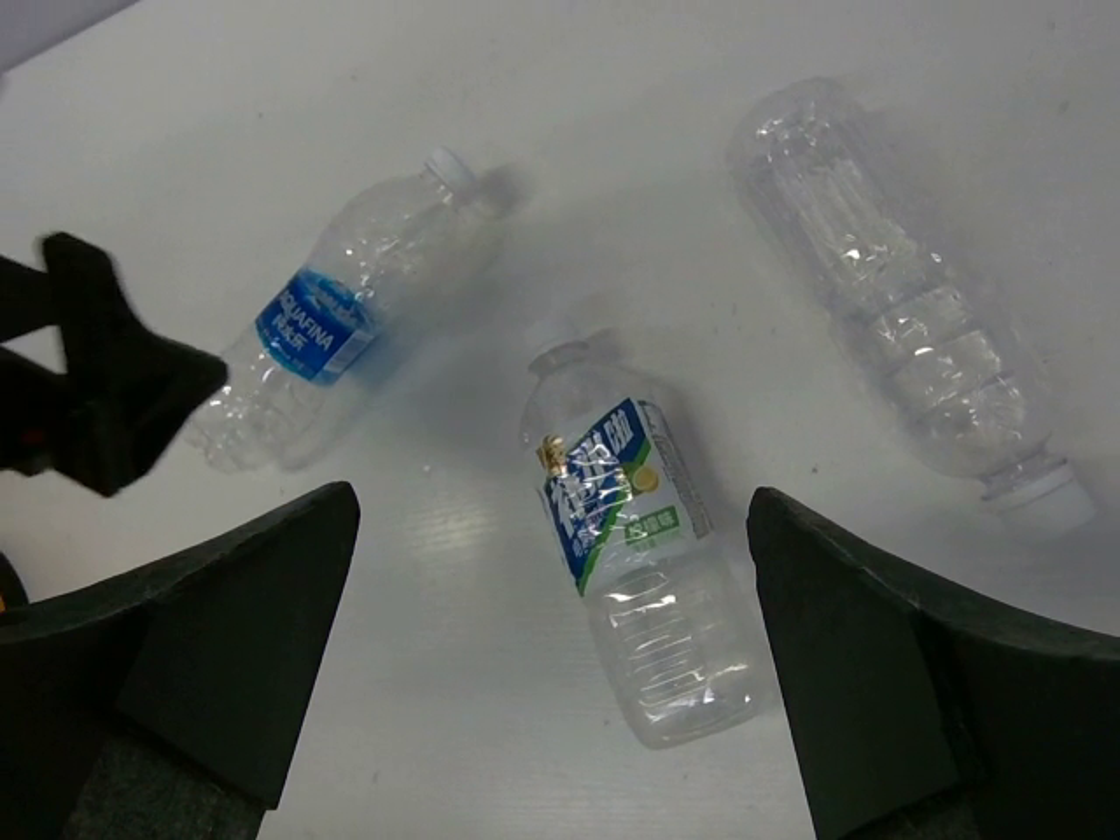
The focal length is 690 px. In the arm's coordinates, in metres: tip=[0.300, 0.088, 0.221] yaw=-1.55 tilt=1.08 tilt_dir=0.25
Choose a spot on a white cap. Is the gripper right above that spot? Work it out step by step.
White cap: at (1052, 506)
Going straight down, the gripper lands at: (712, 515)
Offset right in the image ~ 0.127 m
Offset up in the image ~ 0.002 m
Image right, in the arm's axes = (cos(yaw), sin(yaw)) = (cos(-1.55), sin(-1.55)) = (0.021, -1.000)
Image up, in the arm's axes = (-sin(yaw), cos(yaw)) = (1.000, 0.021)
Move = offset right * image right + offset up * image up = 0.127 * (0.021, -1.000) + 0.002 * (1.000, 0.021) = (0.005, -0.127) m
New position = tip + move = (0.300, 0.088) + (0.005, -0.127) = (0.305, -0.039) m
Length of the move = sqrt(0.005**2 + (-0.127)**2) = 0.127 m
Lined up (within 0.02 m)? 0.127 >= 0.02, so no
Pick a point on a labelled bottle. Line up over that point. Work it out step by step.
Labelled bottle: at (417, 235)
Going straight down, the gripper lands at: (712, 515)
Offset right in the image ~ -0.151 m
Offset up in the image ~ 0.149 m
Image right, in the arm's axes = (cos(yaw), sin(yaw)) = (cos(-1.55), sin(-1.55)) = (0.021, -1.000)
Image up, in the arm's axes = (-sin(yaw), cos(yaw)) = (1.000, 0.021)
Move = offset right * image right + offset up * image up = -0.151 * (0.021, -1.000) + 0.149 * (1.000, 0.021) = (0.146, 0.154) m
New position = tip + move = (0.300, 0.088) + (0.146, 0.154) = (0.446, 0.242) m
Length of the move = sqrt(0.146**2 + 0.154**2) = 0.212 m
Lined up before moving (within 0.02 m)? 0.212 >= 0.02, so no
